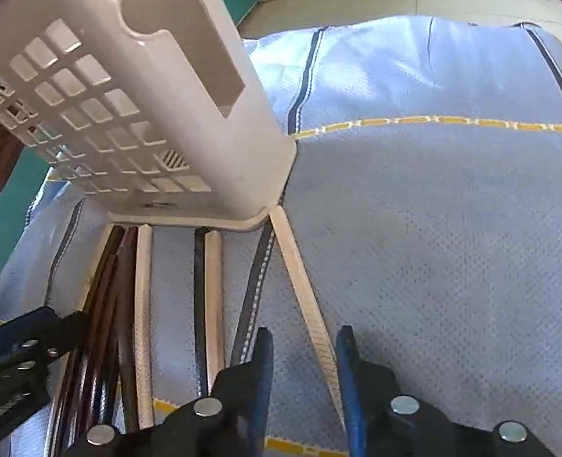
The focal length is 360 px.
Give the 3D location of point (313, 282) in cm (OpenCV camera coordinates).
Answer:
(1.4, 2.3, 14.9)

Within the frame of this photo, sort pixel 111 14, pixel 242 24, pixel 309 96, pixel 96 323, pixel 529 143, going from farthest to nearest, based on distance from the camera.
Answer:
pixel 242 24 > pixel 309 96 > pixel 96 323 > pixel 529 143 > pixel 111 14

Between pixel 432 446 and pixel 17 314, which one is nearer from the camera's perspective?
pixel 432 446

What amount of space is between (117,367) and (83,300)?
0.057m

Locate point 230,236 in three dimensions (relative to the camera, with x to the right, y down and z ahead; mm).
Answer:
(-26, 4, 180)

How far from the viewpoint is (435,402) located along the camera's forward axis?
0.345 feet

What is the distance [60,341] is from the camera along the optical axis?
15.7 cm

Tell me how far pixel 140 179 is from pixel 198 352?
86mm

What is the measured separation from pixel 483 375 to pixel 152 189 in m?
0.168

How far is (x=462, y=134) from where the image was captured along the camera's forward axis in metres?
0.157

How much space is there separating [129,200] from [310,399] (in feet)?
0.477

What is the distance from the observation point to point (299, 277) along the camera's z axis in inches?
5.97

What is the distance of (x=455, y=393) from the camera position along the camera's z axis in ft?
0.341

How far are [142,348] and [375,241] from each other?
0.404 feet

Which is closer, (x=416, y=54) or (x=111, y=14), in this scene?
(x=111, y=14)

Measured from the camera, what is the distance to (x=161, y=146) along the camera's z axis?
0.441 feet

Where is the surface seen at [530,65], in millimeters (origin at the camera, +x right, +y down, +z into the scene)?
(149, -103, 164)

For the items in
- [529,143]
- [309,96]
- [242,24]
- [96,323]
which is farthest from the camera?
[242,24]

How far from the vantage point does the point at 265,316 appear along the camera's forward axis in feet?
0.492

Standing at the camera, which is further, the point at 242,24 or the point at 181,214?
the point at 242,24

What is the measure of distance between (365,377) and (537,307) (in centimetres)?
7.7

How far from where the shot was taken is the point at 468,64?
0.587ft

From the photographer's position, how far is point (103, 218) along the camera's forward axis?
22.9 centimetres
